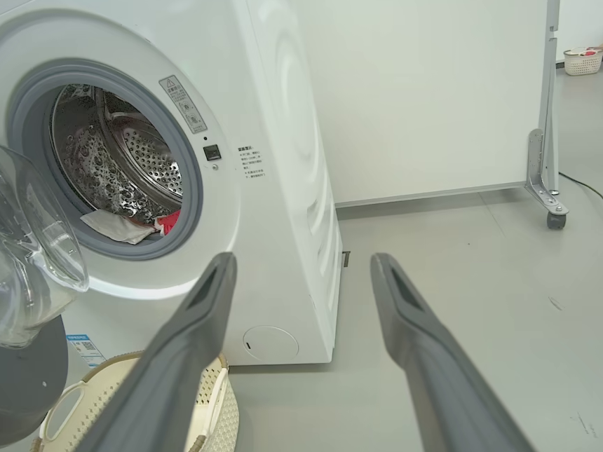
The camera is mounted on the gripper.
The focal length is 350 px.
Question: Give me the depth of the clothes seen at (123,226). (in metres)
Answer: Roughly 0.624 m from the viewpoint.

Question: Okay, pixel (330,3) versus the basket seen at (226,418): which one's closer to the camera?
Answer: The closer one is the basket seen at (226,418).

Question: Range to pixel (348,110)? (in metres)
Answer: That's 0.975 m.

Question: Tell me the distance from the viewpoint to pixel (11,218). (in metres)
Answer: Roughly 0.353 m from the viewpoint.

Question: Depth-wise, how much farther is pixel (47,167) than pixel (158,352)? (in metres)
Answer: Something like 0.482 m.

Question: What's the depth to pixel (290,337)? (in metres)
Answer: I'd estimate 0.604 m.

